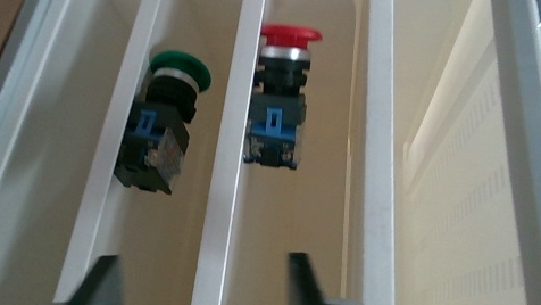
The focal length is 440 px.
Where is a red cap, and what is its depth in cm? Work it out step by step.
Location: (281, 34)
Edge pixels: (261, 34), (320, 38)
Size in pixels = √((320 − 261)² + (38 − 34)²) = 59 px
True size ≈ 3.2 cm
Distance from the camera = focal length × true size ÷ size in pixels = 440 × 3.2 ÷ 59 = 23.9 cm
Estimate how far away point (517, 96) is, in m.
0.197
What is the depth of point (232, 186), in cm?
20.2
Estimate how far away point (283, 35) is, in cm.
23.7
